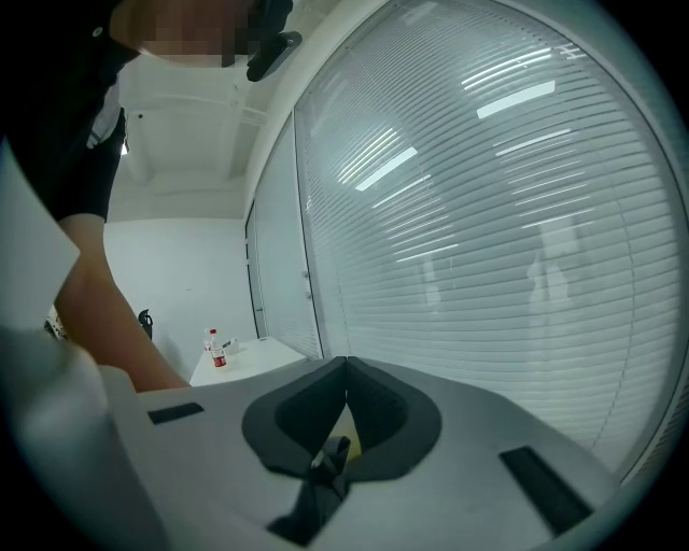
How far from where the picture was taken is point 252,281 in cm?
203.7

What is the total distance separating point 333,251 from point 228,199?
2.870 m

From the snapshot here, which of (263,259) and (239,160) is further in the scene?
(239,160)

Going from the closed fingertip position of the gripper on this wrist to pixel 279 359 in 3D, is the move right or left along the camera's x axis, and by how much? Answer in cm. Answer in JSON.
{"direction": "left", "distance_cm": 35.8}

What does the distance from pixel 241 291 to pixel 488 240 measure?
2730 millimetres

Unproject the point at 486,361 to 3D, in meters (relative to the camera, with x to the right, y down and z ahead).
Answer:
(0.284, 0.176, 0.244)

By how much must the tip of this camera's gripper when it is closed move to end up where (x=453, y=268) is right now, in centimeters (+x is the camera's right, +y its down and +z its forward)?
(22.8, -6.5, 19.0)

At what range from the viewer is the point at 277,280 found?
3.543 ft

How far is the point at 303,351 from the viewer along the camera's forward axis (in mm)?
837

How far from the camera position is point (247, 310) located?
221.9 cm

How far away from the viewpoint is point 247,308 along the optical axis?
87.58 inches

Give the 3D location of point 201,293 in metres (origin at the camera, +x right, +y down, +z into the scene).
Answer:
(-2.068, 0.272, 1.876)

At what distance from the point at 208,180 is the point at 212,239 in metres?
1.165

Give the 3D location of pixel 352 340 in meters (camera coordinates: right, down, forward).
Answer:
(0.024, 0.232, 0.542)

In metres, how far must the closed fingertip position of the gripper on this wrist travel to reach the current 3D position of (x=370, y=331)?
0.401

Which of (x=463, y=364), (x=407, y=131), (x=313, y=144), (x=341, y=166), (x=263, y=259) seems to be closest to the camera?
(x=463, y=364)

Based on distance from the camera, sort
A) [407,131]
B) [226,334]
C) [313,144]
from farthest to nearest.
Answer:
[226,334] > [313,144] > [407,131]

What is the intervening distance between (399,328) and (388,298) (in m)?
0.086

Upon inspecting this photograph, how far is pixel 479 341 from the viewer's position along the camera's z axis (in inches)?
10.17

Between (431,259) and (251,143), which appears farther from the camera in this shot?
(251,143)

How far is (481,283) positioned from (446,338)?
0.141 metres

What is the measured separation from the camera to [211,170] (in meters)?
2.089

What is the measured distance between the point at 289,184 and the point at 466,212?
3.024 feet

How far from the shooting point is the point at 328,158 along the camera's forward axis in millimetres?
571

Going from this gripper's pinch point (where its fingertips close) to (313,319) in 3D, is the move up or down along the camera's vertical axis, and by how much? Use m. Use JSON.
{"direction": "down", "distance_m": 0.140}

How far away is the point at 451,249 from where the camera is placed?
297 mm
